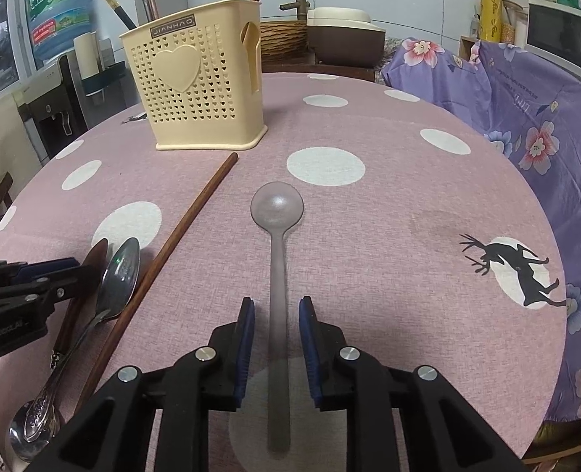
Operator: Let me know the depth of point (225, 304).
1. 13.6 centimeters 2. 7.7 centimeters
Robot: 1
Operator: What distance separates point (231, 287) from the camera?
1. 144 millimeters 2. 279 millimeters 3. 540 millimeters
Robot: 1
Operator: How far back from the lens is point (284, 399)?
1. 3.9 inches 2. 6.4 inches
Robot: 1
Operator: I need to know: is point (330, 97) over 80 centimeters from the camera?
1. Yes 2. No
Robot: 2
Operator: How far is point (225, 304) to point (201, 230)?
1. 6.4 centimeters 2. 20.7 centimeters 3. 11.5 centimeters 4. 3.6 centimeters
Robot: 1
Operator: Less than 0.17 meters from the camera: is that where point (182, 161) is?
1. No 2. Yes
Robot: 1
